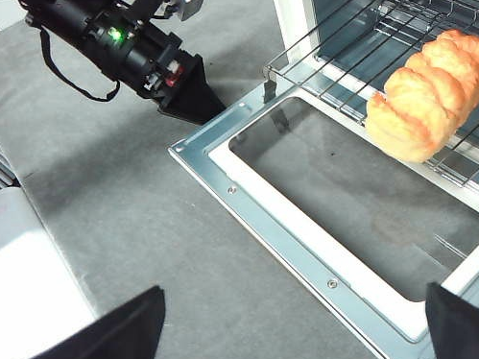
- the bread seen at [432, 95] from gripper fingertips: 20 cm
